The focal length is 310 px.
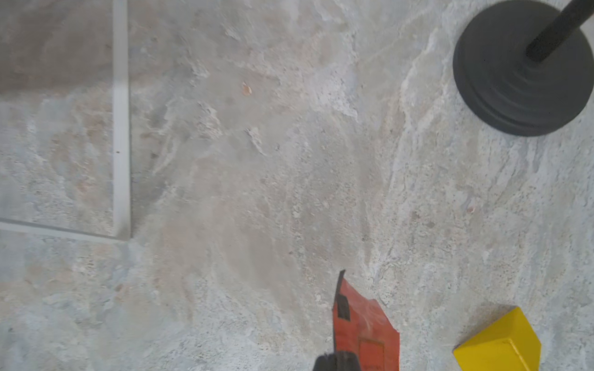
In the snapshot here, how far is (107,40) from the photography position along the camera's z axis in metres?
0.29

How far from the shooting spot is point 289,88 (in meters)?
0.26

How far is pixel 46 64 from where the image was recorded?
286 millimetres

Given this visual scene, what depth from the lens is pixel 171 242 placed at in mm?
241

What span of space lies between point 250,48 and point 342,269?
0.19 m

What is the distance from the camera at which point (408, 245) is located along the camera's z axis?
222mm

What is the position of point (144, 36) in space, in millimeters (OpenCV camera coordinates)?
(-128, -118, 284)

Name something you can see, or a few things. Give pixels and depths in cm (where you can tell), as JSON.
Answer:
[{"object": "floor", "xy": [241, 138], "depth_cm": 25.4}, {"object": "yellow block", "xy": [498, 349], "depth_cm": 18.1}, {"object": "red tea bag", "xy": [365, 328]}]

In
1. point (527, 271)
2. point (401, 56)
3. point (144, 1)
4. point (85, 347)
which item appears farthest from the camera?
point (144, 1)

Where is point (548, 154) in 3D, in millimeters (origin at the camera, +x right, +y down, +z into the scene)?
(204, -24, 228)

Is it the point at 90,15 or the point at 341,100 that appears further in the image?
the point at 90,15

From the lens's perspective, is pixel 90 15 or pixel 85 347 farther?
pixel 90 15

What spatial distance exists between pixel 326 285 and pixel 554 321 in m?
0.17

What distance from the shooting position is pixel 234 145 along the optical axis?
0.832 ft

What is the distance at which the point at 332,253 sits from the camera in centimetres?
22.7

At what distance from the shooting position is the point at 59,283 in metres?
0.24

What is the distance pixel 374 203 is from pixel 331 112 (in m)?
0.08

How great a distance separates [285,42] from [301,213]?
13.9 centimetres
